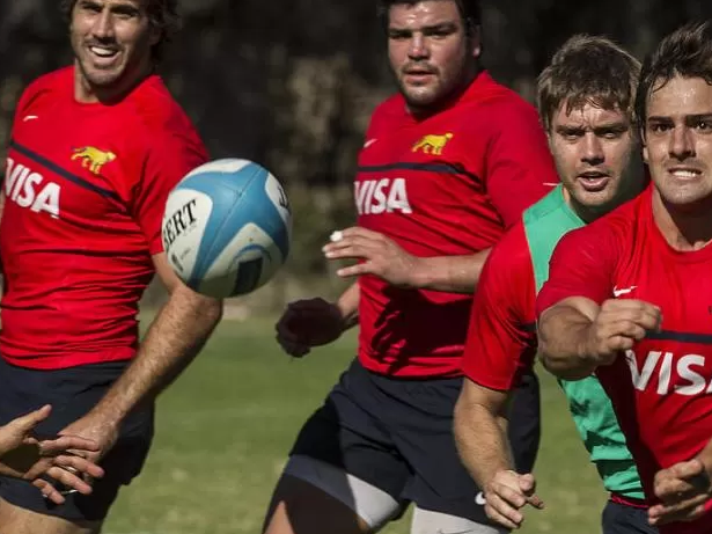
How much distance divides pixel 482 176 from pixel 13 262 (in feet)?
5.47

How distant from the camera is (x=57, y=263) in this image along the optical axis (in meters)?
13.6

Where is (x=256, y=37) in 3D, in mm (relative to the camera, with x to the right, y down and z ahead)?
(-1467, -3379, 60808)

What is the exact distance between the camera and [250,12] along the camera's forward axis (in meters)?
60.3

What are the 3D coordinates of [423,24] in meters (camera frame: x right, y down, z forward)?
(0.24, -0.85, 14.44)

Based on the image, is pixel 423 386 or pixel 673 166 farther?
pixel 423 386

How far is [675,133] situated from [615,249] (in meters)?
0.34

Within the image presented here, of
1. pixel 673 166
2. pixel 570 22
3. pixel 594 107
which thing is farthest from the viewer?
pixel 570 22

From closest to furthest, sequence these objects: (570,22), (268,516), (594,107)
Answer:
(594,107)
(268,516)
(570,22)

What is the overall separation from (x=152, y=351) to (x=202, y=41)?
4770 cm

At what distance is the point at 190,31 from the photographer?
60.0 meters

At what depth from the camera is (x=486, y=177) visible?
1420 centimetres

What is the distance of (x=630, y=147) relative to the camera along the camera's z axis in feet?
40.0

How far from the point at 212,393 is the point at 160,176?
2486 centimetres

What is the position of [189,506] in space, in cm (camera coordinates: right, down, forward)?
(-108, 155, 2673)

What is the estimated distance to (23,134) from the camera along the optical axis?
1389cm

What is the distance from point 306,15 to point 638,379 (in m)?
51.9

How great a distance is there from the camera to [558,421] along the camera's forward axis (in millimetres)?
33349

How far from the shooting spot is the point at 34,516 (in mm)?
13049

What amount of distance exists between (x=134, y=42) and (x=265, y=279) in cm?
99

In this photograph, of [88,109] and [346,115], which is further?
[346,115]

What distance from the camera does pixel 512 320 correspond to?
1168 centimetres
